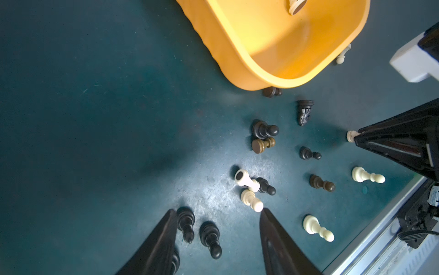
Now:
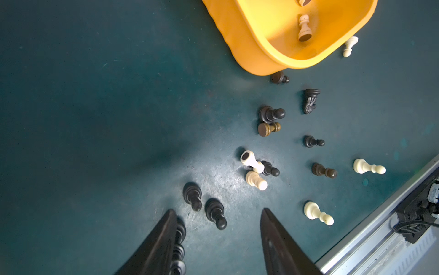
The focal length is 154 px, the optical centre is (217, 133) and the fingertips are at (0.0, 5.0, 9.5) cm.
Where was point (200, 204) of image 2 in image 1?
[192, 234]
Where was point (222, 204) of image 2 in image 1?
[217, 227]
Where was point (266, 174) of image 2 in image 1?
[262, 191]
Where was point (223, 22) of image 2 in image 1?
[209, 39]
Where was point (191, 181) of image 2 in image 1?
[183, 206]
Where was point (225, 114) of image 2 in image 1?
[216, 132]
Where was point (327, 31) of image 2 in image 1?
[319, 41]
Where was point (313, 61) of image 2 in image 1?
[303, 80]
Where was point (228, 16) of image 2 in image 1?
[213, 35]
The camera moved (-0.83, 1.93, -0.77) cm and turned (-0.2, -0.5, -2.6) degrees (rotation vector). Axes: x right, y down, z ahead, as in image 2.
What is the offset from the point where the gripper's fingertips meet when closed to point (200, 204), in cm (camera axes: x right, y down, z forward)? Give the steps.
In image 1: (192, 234)
Lens distortion: small
With the camera's turn undone = (192, 234) rotated by (0.2, 0.5, 2.6) degrees = (189, 232)
Parallax in y = 232 - 204 = 28 px
Pixels from centre = 232 - 133 = 99 px
Depth = (focal length * move down - pixels from centre * move ahead) / parallax = (154 * 1.93 - 99 * (-0.77)) / 28 = (297.22 - (-76.23)) / 28 = 373.45 / 28 = 13.3 cm
Right of the camera ~ -1.5 cm
Down from the camera ~ 5.7 cm
Offset = (right, down, depth) - fingertips = (-1.5, 5.7, 13.3) - (0.0, 5.0, 9.5) = (-1.5, 0.7, 3.8) cm
Between the fingers? no
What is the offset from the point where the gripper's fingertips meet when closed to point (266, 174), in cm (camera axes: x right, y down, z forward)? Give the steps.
In image 1: (262, 191)
Lens distortion: small
With the camera's turn undone = (262, 191) rotated by (0.2, 0.5, 2.6) degrees = (261, 193)
Parallax in y = 193 - 174 = 19 px
Pixels from centre = 193 - 133 = 60 px
Depth = (focal length * move down - pixels from centre * move ahead) / parallax = (154 * 1.93 - 60 * (-0.77)) / 19 = (297.22 - (-46.2)) / 19 = 343.42 / 19 = 18.1 cm
Right of the camera ~ 5.7 cm
Down from the camera ~ 4.4 cm
Offset = (right, down, depth) - fingertips = (5.7, 4.4, 18.1) - (0.0, 5.0, 9.5) = (5.7, -0.6, 8.6) cm
Between the fingers? no
